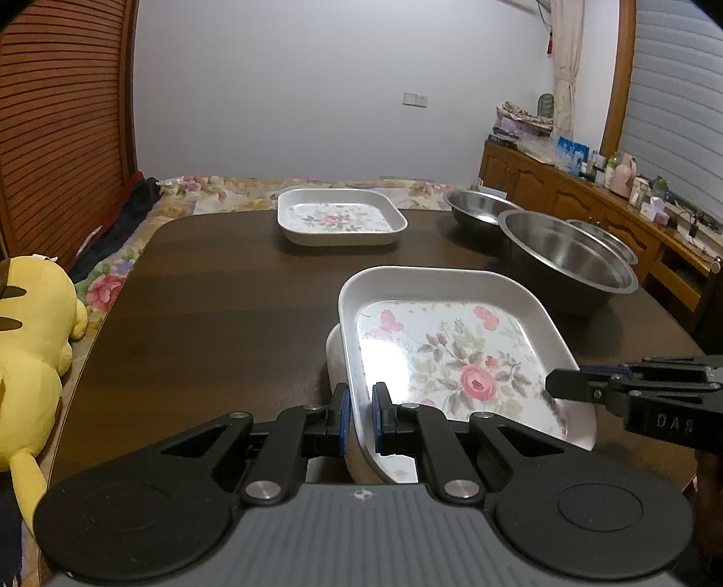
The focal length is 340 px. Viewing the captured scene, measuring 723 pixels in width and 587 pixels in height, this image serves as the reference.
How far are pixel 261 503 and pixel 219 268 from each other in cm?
29.2

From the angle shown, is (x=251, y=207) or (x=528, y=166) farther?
(x=528, y=166)

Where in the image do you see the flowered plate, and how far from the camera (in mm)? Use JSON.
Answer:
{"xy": [457, 356], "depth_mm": 198}

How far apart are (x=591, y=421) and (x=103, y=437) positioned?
29.5 cm

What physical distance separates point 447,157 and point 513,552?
2504mm

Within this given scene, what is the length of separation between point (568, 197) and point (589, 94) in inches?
35.64

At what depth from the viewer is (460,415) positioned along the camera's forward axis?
0.555 ft

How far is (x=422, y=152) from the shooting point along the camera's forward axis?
2134 mm

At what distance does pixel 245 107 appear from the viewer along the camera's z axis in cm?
168.3

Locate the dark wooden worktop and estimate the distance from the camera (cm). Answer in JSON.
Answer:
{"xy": [203, 316], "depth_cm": 24.9}

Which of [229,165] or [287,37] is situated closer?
[287,37]

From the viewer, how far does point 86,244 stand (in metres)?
0.71

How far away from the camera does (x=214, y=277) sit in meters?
0.29

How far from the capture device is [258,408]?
7.47 inches

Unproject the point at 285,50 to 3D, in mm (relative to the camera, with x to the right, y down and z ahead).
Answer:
(-475, -1573, 1513)

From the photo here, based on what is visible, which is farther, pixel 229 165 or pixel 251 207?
pixel 229 165

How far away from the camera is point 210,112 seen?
5.381 feet

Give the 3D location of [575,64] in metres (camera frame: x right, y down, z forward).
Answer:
(1.398, -1.655, 1.427)

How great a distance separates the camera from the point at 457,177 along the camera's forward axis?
230.0 centimetres

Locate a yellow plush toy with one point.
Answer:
(32, 342)
